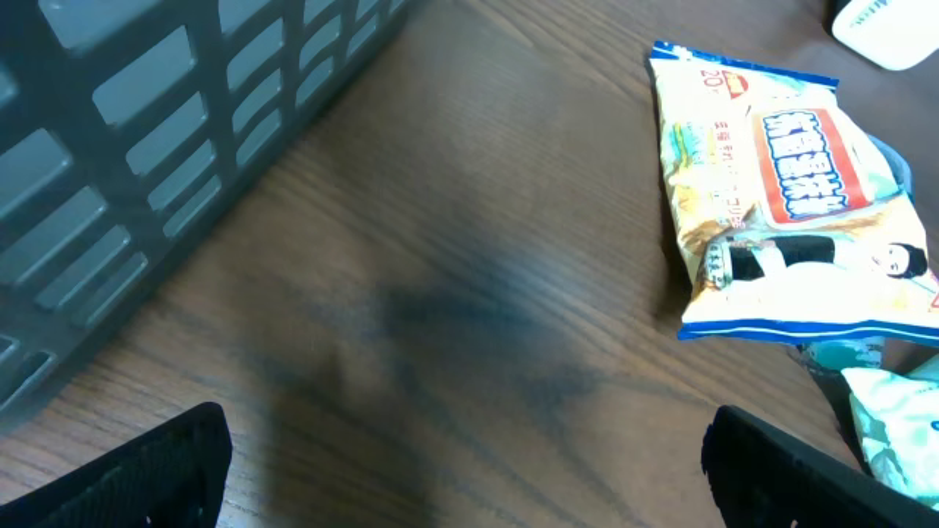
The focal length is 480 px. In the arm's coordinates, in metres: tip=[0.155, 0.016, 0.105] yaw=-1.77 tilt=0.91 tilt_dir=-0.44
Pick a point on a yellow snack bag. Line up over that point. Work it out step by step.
Yellow snack bag: at (793, 191)
Spot straight below the gripper: (390, 453)
Error right in the picture ≈ 0.192 m
Error up in the picture ≈ 0.127 m
Picture right, in the arm's axes = (cos(yaw), sin(yaw)) = (cos(-1.77), sin(-1.77)) = (-0.198, -0.980)
Picture up, in the arm's axes = (-sin(yaw), cos(yaw)) = (0.980, -0.198)
Move = error right * picture right + error up * picture up = 0.192 * (-0.198, -0.980) + 0.127 * (0.980, -0.198) = (0.086, -0.213) m
Target = tip + move = (0.155, 0.016) + (0.086, -0.213) = (0.241, -0.197) m
Length of the move = sqrt(0.086^2 + (-0.213)^2) = 0.230 m
Already lined up (within 0.02 m)? 0.230 >= 0.02, so no
